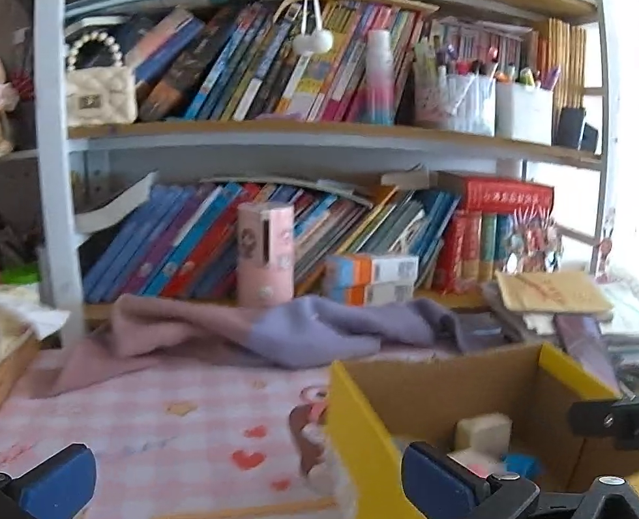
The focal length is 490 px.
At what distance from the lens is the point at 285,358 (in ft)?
2.08

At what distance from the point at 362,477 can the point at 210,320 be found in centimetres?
35.6

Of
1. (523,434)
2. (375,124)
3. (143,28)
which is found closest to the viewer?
(523,434)

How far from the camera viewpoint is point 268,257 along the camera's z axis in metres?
0.70

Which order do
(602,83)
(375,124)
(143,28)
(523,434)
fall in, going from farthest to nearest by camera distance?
(602,83) → (375,124) → (143,28) → (523,434)

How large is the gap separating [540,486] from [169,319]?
1.650 feet

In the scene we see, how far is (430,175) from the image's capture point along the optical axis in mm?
981

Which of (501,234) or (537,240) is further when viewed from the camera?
(501,234)

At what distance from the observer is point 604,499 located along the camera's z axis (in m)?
0.08

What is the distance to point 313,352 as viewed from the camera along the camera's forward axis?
64.5cm

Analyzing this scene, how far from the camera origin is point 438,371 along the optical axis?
440 mm

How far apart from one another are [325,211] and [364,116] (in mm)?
171

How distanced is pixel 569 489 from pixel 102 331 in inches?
24.55

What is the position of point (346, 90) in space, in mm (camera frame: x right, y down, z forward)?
(50, -276, 767)

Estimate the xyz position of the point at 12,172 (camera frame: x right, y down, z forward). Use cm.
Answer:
(-61.5, -20.1, 84.8)

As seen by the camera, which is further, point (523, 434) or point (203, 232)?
point (203, 232)

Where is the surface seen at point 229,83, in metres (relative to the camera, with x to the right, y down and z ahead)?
(-0.133, -0.281, 0.728)

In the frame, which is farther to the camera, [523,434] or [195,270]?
[195,270]

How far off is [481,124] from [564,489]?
54.8cm

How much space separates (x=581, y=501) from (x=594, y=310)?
678 mm

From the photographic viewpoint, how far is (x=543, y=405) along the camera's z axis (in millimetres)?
461

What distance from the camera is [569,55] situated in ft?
2.64

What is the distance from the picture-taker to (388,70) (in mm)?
738
